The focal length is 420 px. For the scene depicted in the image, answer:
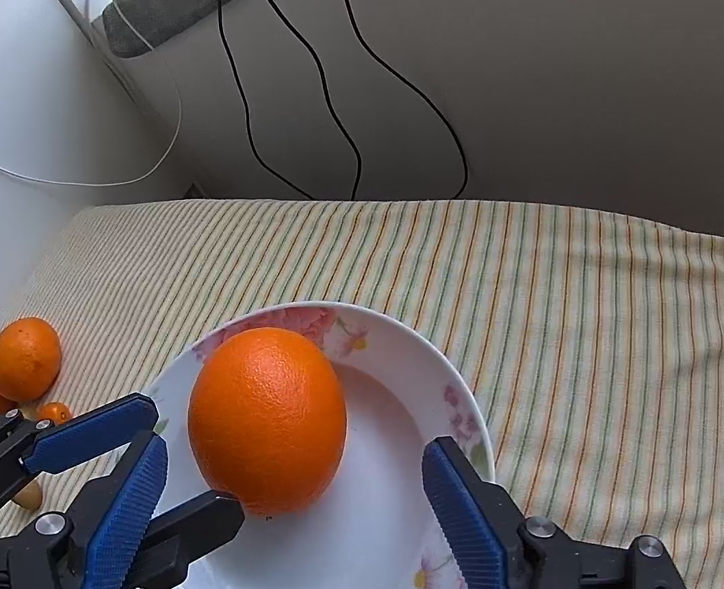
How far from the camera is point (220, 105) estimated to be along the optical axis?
0.435 m

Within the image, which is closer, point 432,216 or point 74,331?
point 432,216

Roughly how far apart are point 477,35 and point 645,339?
0.873ft

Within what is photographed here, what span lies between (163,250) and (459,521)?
31.0cm

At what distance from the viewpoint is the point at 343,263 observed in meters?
0.254

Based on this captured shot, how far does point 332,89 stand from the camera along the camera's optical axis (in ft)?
1.239

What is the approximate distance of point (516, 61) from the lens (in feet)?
0.992

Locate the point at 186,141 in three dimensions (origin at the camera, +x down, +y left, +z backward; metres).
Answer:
(-0.215, 0.231, -0.514)

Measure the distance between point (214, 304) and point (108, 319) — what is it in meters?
0.110

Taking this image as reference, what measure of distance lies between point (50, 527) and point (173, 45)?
0.487m

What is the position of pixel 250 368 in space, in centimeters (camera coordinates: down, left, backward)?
(2.7, 4.0, -14.7)

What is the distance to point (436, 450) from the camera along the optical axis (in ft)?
0.347

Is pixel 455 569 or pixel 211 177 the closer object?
pixel 455 569

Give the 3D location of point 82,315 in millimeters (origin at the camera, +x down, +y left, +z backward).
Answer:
(14, 240, -306)

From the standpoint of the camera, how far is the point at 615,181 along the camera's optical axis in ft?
1.162

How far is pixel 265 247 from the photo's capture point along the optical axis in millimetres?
283

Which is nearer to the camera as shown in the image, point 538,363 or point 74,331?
point 538,363

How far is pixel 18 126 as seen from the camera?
0.347 meters

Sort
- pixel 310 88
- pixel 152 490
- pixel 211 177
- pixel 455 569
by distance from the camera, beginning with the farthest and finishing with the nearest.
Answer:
1. pixel 211 177
2. pixel 310 88
3. pixel 455 569
4. pixel 152 490

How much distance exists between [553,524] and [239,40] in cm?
44.2

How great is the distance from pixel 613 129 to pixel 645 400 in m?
0.268

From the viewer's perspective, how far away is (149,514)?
82 mm

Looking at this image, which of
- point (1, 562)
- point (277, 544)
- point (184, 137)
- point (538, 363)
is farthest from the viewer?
point (184, 137)
